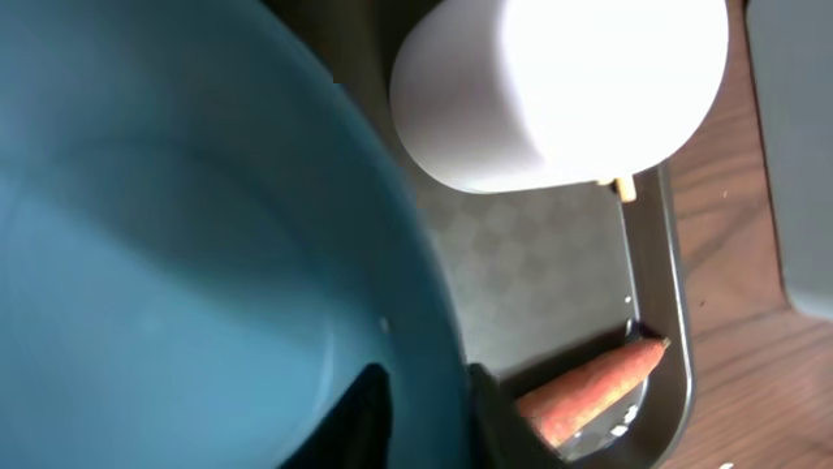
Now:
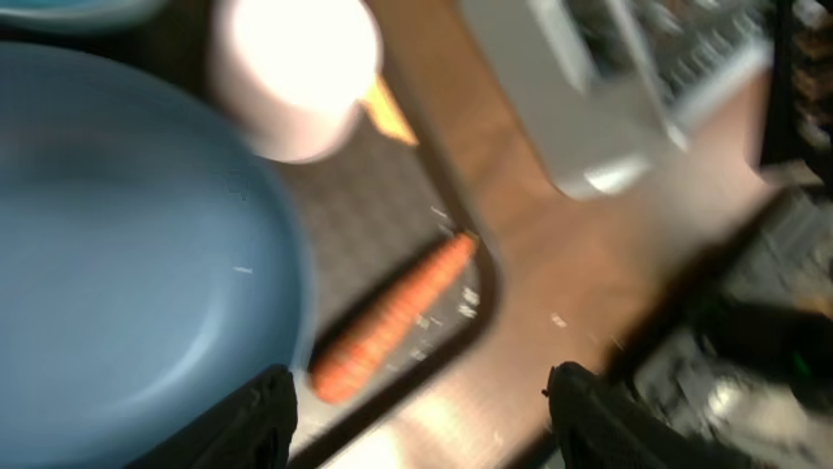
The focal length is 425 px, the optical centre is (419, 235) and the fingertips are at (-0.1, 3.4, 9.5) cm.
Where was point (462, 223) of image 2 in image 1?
[658, 326]
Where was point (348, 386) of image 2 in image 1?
out of view
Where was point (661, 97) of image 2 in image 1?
out of view
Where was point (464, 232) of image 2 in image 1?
[660, 341]
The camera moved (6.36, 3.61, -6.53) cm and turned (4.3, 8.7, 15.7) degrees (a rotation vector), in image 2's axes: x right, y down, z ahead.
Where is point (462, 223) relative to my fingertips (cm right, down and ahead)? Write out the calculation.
Match in image 1: (658, 326)
Lens distortion: small
With the camera's turn undone = (658, 326) rotated by (-4.3, -8.7, -15.7) degrees = (601, 296)
Disparity in x = 601 - 462 = 139 px
Pixels from centre = 601 - 419 = 182 px
Depth = (focal length × move right - pixels from centre × move ahead) / disparity = (425 × 6.36 - 182 × (-6.53)) / 139 = (2703 - (-1188.46)) / 139 = 3891.46 / 139 = 28.0 cm
Right of the camera = (x - centre x) × depth / focal length = (462 - 419) × 28.0 / 425 = 2.8 cm
Down from the camera = (y - centre y) × depth / focal length = (223 - 235) × 28.0 / 425 = -0.8 cm
Offset = (right, down, depth) - fingertips = (2.8, -0.8, 28.0) - (-0.1, 3.4, 9.5) = (2.9, -4.2, 18.5) cm
Is that point where the fingertips would close? no
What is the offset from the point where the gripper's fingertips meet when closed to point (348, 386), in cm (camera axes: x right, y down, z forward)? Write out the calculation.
Match in image 1: out of view, so can't triangulate
Depth by eye ≈ 22.8 cm
Right of the camera = (x - centre x) × depth / focal length = (348 - 419) × 22.8 / 425 = -3.8 cm
Down from the camera = (y - centre y) × depth / focal length = (386 - 235) × 22.8 / 425 = 8.1 cm
Offset = (right, down, depth) - fingertips = (-3.8, 8.1, 22.8) - (-0.1, 3.4, 9.5) = (-3.7, 4.7, 13.3) cm
Is that point where the fingertips would close? no
